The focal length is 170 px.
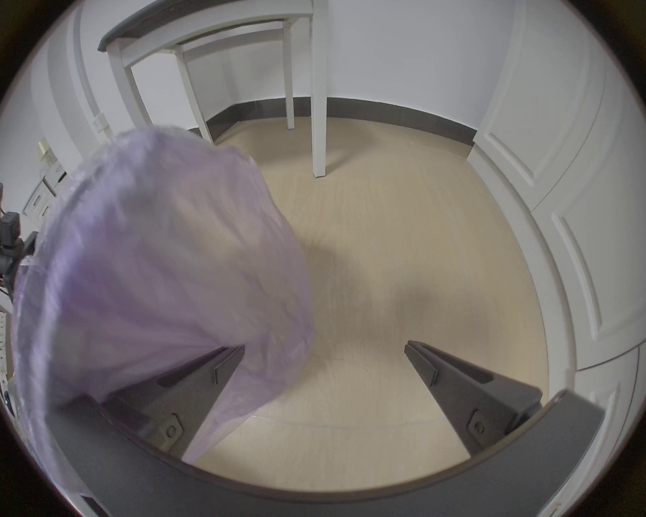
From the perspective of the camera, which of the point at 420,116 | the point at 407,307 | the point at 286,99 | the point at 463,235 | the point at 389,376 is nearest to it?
the point at 389,376

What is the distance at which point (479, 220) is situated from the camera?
1.188 ft

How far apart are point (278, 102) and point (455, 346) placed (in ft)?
3.328

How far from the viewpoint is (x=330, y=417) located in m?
0.181

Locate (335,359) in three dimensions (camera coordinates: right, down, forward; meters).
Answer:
(0.018, 0.139, 0.221)

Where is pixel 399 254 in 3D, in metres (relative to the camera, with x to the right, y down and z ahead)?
(0.143, -0.007, 0.306)

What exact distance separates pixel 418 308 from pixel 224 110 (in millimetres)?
992

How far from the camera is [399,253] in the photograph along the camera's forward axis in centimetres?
30.7

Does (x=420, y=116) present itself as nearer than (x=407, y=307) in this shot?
No

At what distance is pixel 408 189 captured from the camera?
1.323 ft

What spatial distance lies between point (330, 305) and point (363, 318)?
0.054 meters

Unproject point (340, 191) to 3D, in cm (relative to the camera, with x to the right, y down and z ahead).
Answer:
(4.1, -15.6, 39.0)

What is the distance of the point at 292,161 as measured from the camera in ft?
1.502

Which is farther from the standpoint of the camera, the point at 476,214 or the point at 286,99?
the point at 286,99

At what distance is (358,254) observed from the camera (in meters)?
0.306

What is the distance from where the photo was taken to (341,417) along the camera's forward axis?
181 millimetres

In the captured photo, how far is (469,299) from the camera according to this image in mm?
260

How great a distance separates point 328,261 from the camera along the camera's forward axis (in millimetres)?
299

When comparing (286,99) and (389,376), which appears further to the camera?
(286,99)

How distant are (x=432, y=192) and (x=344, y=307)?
1.280 ft

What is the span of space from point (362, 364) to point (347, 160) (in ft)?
1.626

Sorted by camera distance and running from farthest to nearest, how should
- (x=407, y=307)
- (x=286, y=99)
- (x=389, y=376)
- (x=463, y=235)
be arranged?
1. (x=286, y=99)
2. (x=463, y=235)
3. (x=407, y=307)
4. (x=389, y=376)

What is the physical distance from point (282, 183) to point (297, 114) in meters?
0.540
